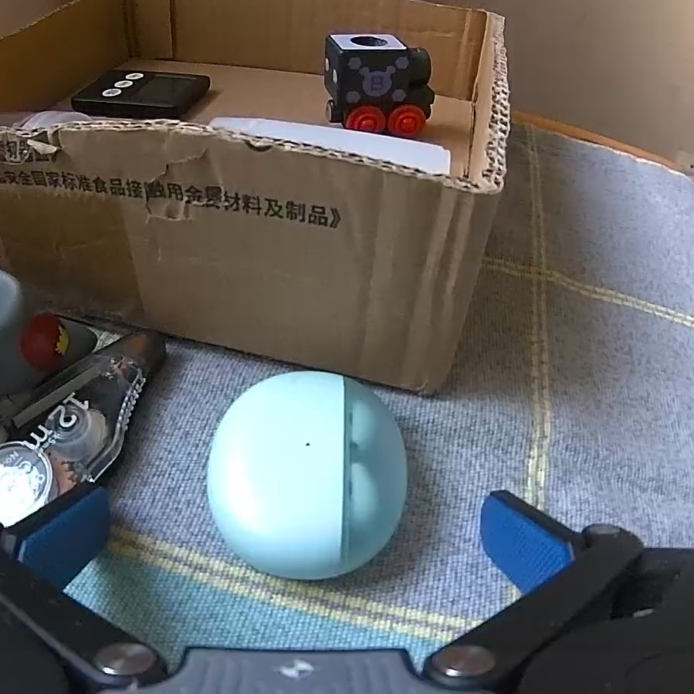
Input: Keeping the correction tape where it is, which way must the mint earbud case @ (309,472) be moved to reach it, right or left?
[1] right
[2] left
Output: 2
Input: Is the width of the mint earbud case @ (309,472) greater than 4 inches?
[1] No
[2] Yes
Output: 1
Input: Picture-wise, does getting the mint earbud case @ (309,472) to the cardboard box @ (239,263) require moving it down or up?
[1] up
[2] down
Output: 1
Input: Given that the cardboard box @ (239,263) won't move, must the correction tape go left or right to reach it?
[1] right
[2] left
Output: 1
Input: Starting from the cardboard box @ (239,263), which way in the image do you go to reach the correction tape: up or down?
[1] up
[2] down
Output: 2
